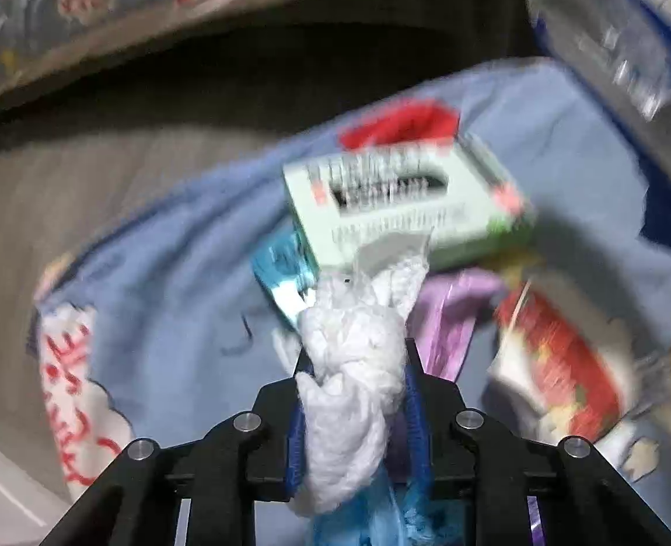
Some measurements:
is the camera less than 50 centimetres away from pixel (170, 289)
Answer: Yes
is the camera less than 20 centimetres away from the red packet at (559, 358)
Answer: Yes
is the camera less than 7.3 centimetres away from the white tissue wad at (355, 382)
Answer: No
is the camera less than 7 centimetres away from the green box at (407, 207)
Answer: No
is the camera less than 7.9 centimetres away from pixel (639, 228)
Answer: No
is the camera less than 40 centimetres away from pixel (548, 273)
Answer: Yes
